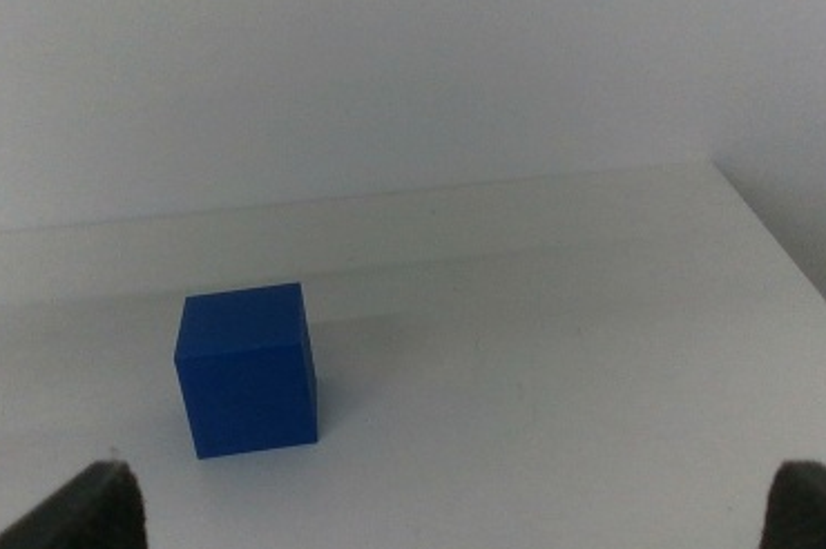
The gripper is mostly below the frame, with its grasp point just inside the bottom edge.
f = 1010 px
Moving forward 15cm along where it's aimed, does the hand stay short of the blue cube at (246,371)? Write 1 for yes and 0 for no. 1
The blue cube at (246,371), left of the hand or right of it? left
